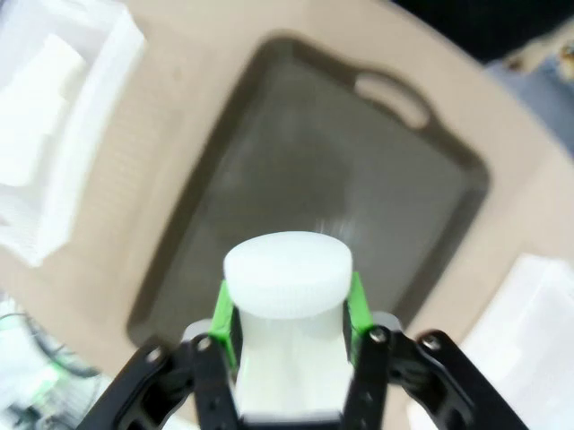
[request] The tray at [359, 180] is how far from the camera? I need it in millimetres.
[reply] 337 mm or so.
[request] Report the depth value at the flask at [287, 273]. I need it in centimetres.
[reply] 12 cm from the camera.
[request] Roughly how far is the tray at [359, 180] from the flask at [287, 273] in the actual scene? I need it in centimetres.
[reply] My estimate is 24 cm.
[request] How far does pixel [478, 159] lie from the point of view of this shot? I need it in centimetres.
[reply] It's 33 cm away.
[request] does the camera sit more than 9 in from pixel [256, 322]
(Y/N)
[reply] N
